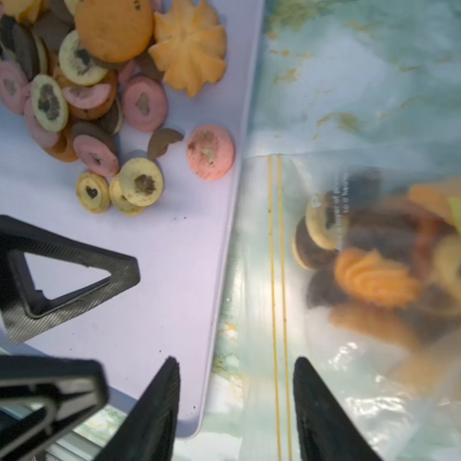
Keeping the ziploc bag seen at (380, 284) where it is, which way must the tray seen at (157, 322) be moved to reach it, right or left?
right
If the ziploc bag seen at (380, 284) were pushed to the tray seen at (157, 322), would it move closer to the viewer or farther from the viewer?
farther
